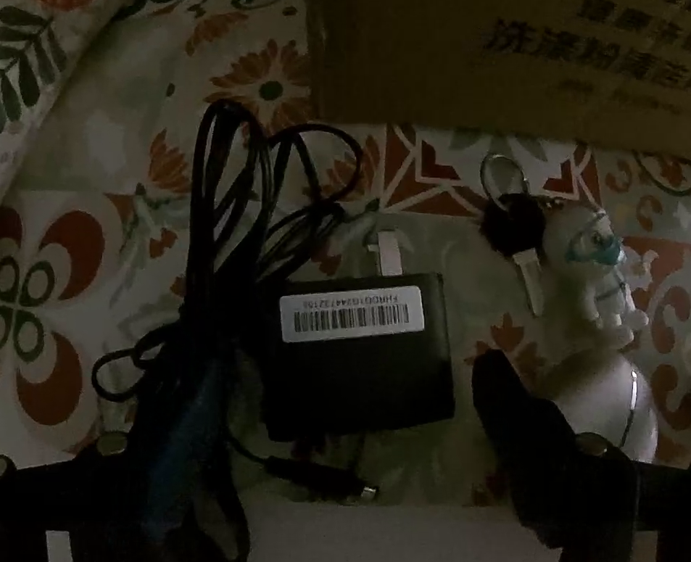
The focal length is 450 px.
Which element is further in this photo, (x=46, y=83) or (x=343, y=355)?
(x=46, y=83)

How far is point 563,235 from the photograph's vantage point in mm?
133

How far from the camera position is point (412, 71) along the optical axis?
0.126 metres

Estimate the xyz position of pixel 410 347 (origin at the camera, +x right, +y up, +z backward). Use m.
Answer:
(0.017, -0.017, -0.114)

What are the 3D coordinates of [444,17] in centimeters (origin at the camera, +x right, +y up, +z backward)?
(2.6, 7.0, -10.2)

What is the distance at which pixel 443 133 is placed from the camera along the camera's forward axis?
6.37 inches

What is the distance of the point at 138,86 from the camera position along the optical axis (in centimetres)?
16.6

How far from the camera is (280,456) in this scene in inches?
5.26

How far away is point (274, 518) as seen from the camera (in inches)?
5.05

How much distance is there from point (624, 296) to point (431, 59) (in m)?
0.100

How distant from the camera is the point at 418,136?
6.35 inches

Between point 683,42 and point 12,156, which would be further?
point 12,156

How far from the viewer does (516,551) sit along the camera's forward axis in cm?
12.5

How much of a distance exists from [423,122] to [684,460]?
17.3 cm

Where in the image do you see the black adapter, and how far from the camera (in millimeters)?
(358, 353), 111 millimeters

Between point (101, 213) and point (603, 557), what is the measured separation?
0.179 m

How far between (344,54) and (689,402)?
0.185m
